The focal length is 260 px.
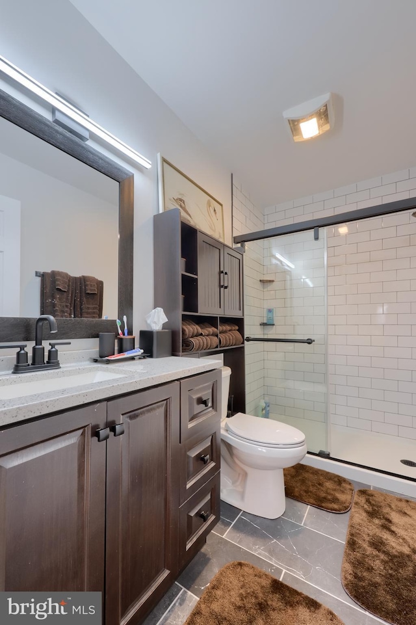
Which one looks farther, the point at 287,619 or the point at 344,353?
the point at 344,353

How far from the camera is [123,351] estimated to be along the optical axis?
1.40m

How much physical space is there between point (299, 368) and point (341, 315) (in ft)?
2.82

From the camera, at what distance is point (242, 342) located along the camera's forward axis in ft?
7.48

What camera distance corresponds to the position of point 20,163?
1.10 m

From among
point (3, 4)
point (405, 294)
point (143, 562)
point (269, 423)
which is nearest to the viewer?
point (143, 562)

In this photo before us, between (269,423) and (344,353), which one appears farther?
(344,353)

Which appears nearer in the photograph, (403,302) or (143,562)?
(143,562)

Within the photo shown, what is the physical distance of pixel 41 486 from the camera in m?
0.61

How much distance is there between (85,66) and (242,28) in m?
0.83

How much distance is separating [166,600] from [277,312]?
2204 millimetres

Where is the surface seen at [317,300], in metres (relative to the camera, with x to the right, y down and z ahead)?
(1.01, -0.11, 2.44)

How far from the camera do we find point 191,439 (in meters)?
1.11

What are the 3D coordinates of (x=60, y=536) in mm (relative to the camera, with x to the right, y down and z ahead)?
(-360, 548, 646)

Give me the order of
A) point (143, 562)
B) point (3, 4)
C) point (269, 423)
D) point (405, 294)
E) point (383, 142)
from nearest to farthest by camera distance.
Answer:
point (143, 562) < point (3, 4) < point (269, 423) < point (383, 142) < point (405, 294)

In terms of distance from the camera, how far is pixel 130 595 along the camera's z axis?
837 mm

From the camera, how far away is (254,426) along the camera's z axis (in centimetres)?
173

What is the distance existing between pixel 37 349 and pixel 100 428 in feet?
1.68

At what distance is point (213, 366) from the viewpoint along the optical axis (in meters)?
1.27

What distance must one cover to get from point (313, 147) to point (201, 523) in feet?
8.95

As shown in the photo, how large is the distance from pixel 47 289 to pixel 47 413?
2.34ft

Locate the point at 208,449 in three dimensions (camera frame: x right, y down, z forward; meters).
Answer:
(0.00, 0.65, 1.25)

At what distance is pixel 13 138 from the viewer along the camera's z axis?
1.08m
